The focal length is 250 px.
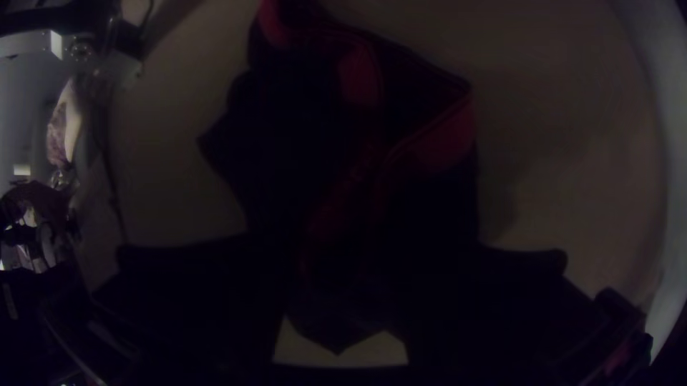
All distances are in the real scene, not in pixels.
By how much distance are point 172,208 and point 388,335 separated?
0.24 m

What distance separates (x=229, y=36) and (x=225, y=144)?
0.376 ft

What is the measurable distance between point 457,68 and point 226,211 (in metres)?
0.23

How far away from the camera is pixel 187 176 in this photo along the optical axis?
0.662 ft

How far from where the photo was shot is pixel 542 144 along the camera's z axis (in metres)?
0.15

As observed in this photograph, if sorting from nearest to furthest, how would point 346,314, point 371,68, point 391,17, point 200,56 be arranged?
point 346,314 → point 371,68 → point 391,17 → point 200,56

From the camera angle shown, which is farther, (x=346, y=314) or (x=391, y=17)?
(x=391, y=17)

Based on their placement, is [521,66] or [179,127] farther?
[179,127]

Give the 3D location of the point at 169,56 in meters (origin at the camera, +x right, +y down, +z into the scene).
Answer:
(-0.205, -0.127, 0.214)

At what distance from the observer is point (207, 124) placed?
0.655ft

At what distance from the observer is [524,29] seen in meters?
0.16

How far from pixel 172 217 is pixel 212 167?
87 millimetres

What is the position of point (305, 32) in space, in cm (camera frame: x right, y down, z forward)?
(-2.7, -9.3, 15.4)

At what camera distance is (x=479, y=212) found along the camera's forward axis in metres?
0.16

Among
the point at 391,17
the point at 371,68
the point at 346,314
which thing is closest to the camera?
the point at 346,314

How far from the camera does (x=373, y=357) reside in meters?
0.17

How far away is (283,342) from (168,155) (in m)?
0.22

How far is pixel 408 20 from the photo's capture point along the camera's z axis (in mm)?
174

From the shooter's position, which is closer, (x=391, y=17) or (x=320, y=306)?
(x=320, y=306)

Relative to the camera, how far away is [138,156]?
0.712 feet

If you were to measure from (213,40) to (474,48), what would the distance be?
9.67 inches

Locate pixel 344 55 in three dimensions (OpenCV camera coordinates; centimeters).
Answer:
(0.0, -7.0, 14.8)

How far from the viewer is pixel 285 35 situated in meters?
0.16
